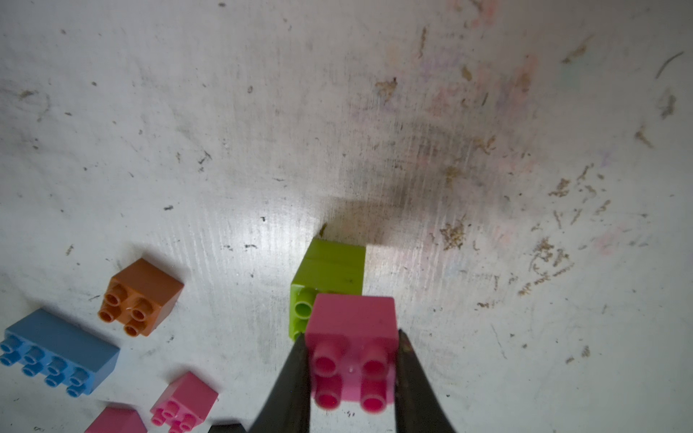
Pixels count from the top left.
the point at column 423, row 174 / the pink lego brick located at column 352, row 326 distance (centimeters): 8
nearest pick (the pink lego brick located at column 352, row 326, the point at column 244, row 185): pink lego brick located at column 352, row 326
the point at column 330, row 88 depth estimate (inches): 4
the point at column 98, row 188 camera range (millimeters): 140
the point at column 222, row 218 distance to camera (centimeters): 14
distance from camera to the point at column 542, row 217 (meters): 0.13
